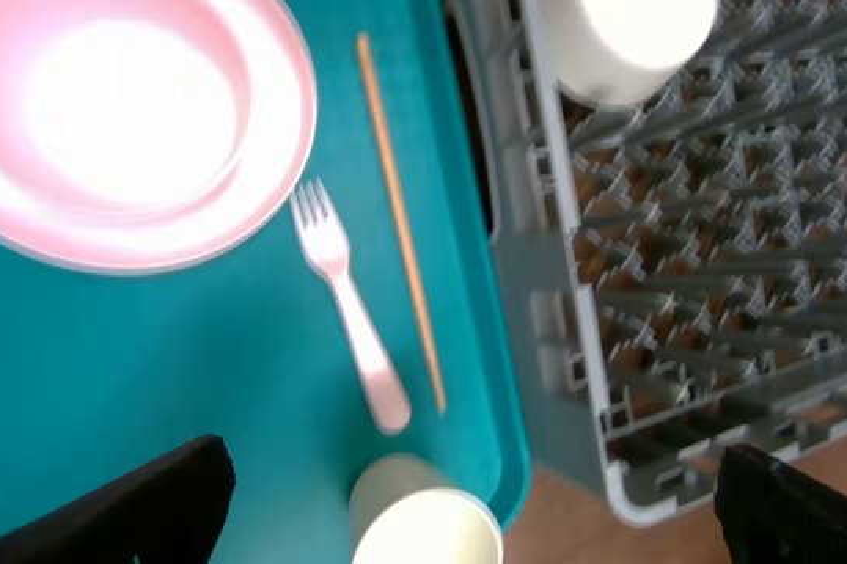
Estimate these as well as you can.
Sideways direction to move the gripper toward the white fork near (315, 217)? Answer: left
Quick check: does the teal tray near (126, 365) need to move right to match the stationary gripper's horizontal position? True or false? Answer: true
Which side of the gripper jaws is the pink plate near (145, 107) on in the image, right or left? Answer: left
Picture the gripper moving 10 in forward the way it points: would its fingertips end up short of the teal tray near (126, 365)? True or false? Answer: false
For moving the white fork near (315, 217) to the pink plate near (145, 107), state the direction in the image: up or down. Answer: up
